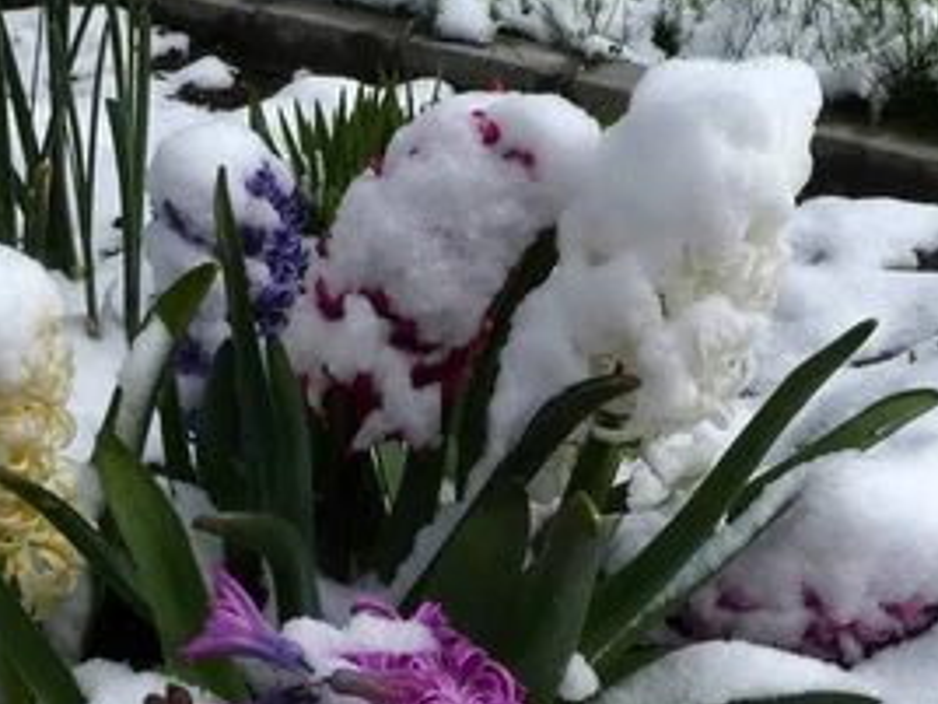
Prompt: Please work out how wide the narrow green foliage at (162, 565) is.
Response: 0.023 m

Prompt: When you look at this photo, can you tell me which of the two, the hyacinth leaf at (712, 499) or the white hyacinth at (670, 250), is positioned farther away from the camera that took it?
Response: The hyacinth leaf

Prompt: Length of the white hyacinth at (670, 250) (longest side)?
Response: 0.164 m

